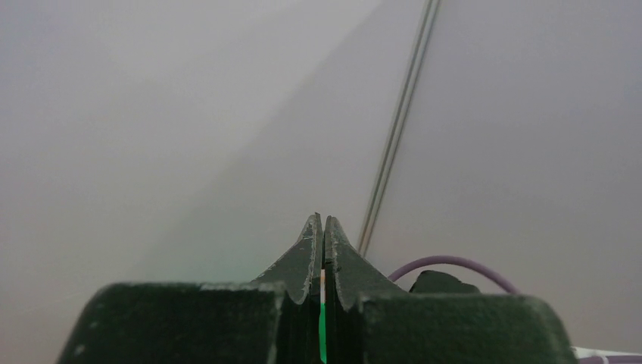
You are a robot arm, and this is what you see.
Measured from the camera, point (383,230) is 101.2cm away.
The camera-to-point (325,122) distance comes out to 70.7cm.
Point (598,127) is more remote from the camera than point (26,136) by 27.6cm.
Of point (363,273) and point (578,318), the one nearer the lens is point (363,273).
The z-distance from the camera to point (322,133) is 71.3cm.
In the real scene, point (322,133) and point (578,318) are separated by 69.2cm, point to point.
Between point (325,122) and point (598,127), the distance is 54.2cm.
